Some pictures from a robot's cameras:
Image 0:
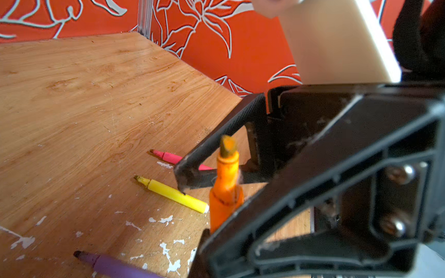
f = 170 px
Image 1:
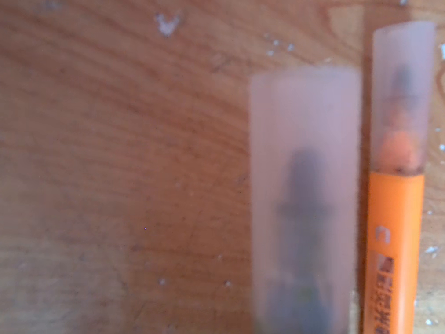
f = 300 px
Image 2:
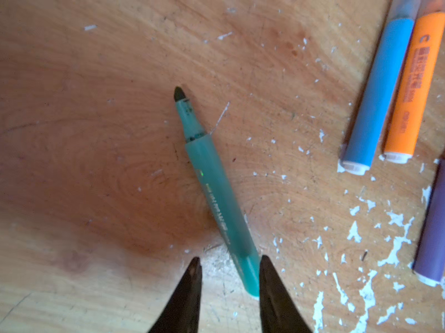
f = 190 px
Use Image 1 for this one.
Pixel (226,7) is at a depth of 76 mm.
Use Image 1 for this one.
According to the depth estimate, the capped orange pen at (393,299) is 78 mm from the camera.
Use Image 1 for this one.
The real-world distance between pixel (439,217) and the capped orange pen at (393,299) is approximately 33 mm.
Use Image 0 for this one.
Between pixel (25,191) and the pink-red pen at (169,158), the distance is 178 mm.
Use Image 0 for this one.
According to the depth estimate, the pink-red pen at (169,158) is 310 mm from the camera.
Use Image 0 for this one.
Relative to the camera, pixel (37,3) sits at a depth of 392 mm.
